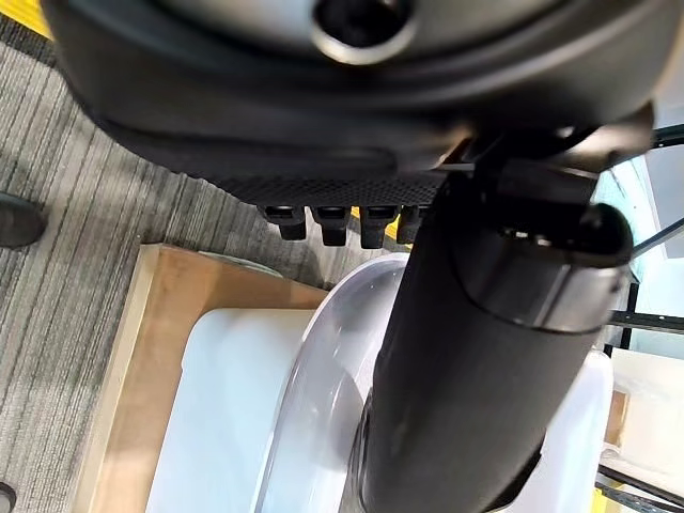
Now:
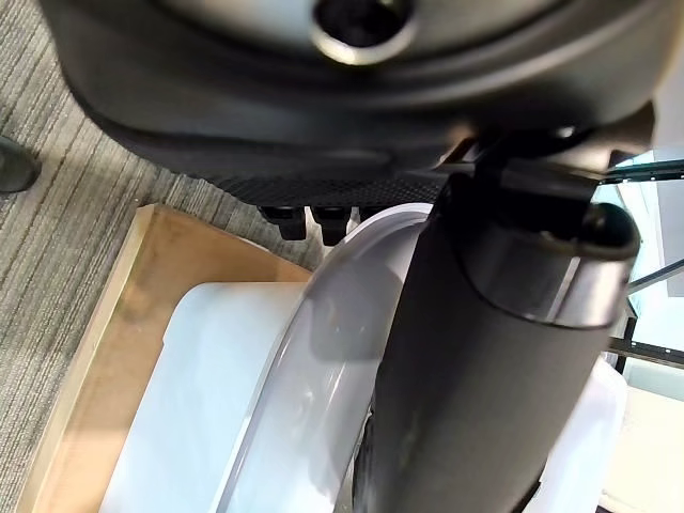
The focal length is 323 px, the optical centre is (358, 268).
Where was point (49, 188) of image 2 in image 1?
[57, 237]
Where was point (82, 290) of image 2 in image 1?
[99, 326]
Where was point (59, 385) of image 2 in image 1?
[89, 416]
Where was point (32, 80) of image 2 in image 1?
[29, 139]
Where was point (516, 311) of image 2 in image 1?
on the gripper
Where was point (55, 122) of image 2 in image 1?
[54, 174]
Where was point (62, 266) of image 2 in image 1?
[78, 307]
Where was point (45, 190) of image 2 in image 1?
[54, 239]
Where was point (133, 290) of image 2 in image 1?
[149, 324]
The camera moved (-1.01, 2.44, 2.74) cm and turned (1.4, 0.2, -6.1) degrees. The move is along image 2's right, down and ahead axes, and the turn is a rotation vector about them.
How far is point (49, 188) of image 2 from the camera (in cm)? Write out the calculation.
Same point in image 1: (57, 237)
Lens distortion: small
Corrected for the turn = (57, 237) rotated by (-1.4, -0.2, 6.1) degrees = (60, 213)
Shift in y = 213 - 188 = 25 px
Pixels from centre = 213 - 268 = -55 px
Depth = (focal length * move down - pixels from centre * move ahead) / shift = (323 * 2.44 - (-55) * 2.74) / 25 = (788.12 - (-150.7)) / 25 = 938.82 / 25 = 37.6 cm
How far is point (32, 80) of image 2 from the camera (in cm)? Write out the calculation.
Same point in image 1: (29, 139)
Lens distortion: small
Corrected for the turn = (29, 139) rotated by (-1.4, -0.2, 6.1) degrees = (45, 114)
Shift in y = 114 - 80 = 34 px
Pixels from centre = 114 - 268 = -154 px
Depth = (focal length * move down - pixels from centre * move ahead) / shift = (323 * 2.44 - (-154) * 2.74) / 34 = (788.12 - (-421.96)) / 34 = 1210.08 / 34 = 35.6 cm
